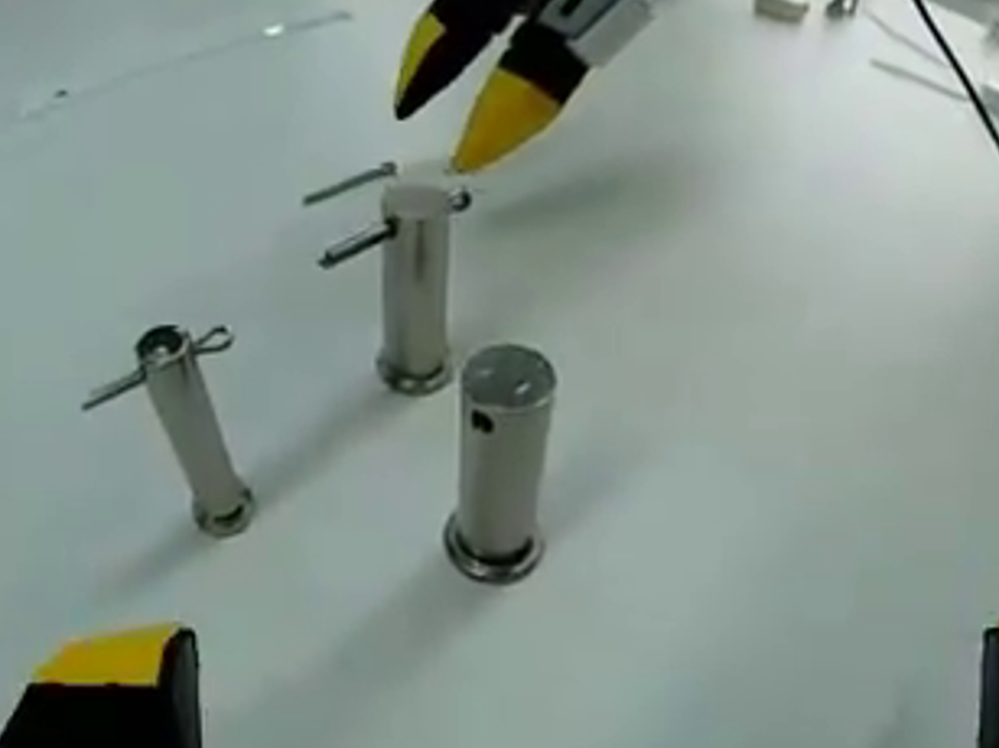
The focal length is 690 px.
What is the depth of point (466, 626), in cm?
16.3
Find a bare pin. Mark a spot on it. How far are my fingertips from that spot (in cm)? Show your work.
Where the fingertips would meet: pixel (597, 660), depth ~ 11.6 cm
Bare pin: pixel (502, 463), depth ~ 14.6 cm
Ahead = object depth - fingertip depth = 14.6 - 11.6 = 3.0 cm
Right of the fingertips ~ -2.0 cm
Down from the fingertips ~ -3.2 cm
Distance = sqrt(ahead**2 + right**2 + down**2) = sqrt(3.0**2 + (-2.0)**2 + (-3.2)**2) = 4.8 cm
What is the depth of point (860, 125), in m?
0.51
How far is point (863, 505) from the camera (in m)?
0.21
